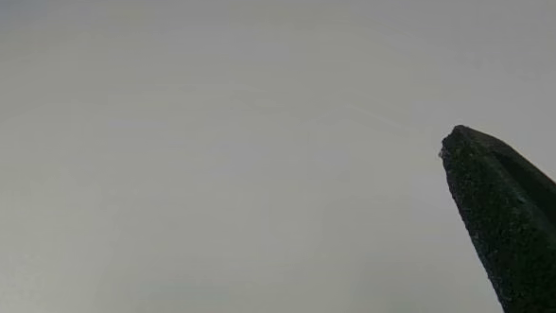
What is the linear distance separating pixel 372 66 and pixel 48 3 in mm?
242

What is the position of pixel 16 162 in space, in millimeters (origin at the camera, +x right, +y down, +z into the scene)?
(-138, 3, 305)

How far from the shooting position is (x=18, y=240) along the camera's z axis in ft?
0.87

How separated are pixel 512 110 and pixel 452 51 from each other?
62 millimetres

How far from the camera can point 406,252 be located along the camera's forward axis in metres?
0.28

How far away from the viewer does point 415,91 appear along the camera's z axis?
36.8 cm

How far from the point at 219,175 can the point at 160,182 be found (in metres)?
0.03

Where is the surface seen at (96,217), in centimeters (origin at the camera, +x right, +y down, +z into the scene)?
(-8.6, 2.9, 27.9)

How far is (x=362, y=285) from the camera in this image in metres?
0.26

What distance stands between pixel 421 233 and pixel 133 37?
0.23 m

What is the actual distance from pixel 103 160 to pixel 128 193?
2.9 centimetres

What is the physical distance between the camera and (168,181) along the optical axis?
300 millimetres

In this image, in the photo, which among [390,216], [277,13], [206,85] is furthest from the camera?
[277,13]

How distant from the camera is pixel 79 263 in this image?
0.26 m

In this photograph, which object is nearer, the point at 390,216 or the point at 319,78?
the point at 390,216

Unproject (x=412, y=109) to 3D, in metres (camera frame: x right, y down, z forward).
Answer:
(0.071, -0.026, 0.355)

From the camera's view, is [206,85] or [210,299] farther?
[206,85]

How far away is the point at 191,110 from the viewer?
0.34 m

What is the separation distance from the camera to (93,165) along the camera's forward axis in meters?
0.31

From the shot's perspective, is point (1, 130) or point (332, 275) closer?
point (332, 275)

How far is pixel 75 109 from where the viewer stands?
34.2cm

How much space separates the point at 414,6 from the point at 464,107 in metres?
0.12

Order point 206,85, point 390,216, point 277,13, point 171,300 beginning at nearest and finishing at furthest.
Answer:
point 171,300 < point 390,216 < point 206,85 < point 277,13
